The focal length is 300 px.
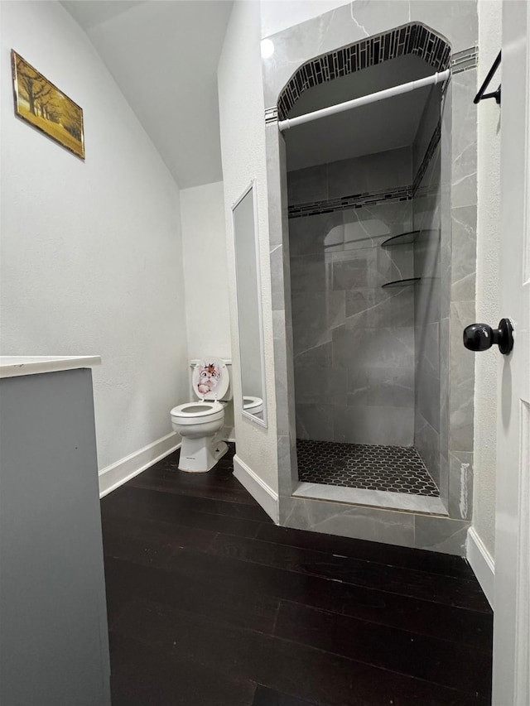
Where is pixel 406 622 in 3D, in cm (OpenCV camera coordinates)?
(46, 88, 96)

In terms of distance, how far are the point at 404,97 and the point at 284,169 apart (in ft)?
2.96

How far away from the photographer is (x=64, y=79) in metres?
1.62

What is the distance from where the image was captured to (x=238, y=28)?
1.58 metres

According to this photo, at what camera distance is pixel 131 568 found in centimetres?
123

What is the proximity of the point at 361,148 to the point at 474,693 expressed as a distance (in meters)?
2.69

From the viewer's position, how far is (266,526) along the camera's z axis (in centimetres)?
146

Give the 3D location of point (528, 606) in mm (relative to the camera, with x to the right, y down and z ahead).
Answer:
(388, 373, 435)

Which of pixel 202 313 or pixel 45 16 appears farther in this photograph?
pixel 202 313

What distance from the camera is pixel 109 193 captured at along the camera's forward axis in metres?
1.93

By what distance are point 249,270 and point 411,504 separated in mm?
1408

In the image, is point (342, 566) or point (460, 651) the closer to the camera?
point (460, 651)

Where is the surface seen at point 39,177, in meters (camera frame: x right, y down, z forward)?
(-1.14, -0.89, 1.50)

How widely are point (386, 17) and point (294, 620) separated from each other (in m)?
2.24

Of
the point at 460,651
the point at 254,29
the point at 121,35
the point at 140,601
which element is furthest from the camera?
the point at 121,35

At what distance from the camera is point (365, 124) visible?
1851mm

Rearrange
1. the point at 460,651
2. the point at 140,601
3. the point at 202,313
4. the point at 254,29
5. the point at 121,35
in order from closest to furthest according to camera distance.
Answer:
the point at 460,651 → the point at 140,601 → the point at 254,29 → the point at 121,35 → the point at 202,313

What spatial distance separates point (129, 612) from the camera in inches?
40.8

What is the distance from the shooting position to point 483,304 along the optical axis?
43.6 inches

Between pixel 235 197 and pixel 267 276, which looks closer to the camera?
pixel 267 276

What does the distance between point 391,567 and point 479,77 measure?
189 centimetres

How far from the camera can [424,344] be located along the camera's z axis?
1826 millimetres

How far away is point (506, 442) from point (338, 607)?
903 millimetres
